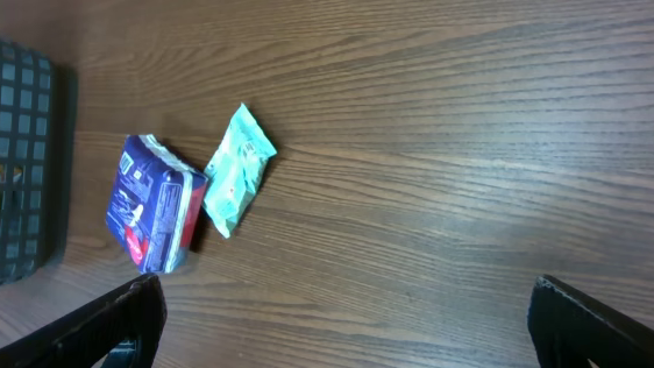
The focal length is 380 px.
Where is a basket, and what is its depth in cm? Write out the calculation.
Location: (26, 99)
Edges: (25, 48), (25, 275)
Span in pixels = 275 − 48 = 227 px
Actual span ≈ 33.3 cm
Depth = focal length × actual span / span in pixels = 380 × 33.3 / 227 = 55.7 cm
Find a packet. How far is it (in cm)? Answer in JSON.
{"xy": [235, 168], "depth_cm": 42.1}
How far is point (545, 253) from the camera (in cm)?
30.4
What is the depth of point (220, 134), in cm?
47.1
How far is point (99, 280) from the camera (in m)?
0.556
